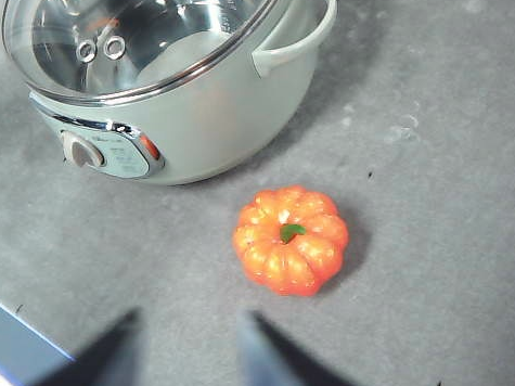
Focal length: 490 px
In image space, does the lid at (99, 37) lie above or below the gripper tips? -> Above.
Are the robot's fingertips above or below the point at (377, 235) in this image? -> Below.
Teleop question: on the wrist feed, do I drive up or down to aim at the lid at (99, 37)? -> Up.
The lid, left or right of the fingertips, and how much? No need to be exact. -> Left: 92 mm.
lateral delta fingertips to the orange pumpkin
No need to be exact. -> Right: 70 mm.
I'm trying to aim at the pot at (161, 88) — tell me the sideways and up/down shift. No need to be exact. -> Left: 21 mm, up: 40 mm.
